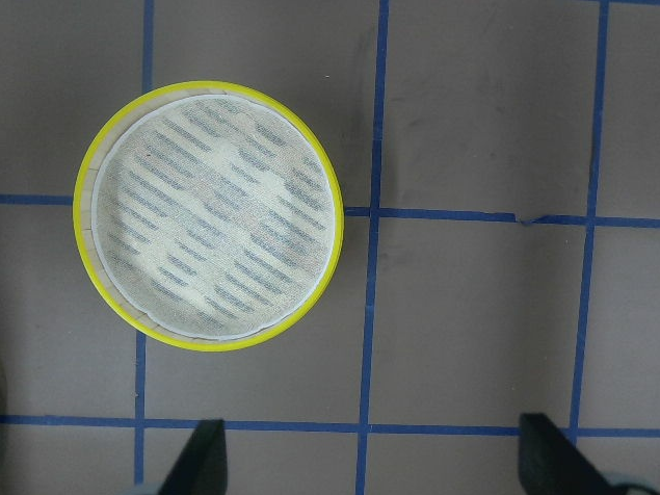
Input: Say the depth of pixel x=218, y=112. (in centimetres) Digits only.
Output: 41.0
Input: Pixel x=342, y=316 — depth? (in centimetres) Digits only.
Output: 51.9
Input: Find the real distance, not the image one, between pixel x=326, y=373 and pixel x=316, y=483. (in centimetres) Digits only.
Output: 12.5
